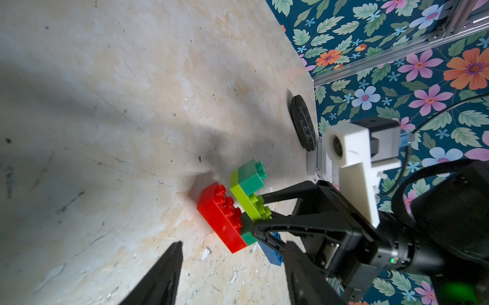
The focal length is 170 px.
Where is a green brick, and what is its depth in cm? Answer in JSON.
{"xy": [252, 175], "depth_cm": 15.1}
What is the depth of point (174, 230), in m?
0.16
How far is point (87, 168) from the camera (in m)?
0.12
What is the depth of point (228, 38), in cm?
26.8
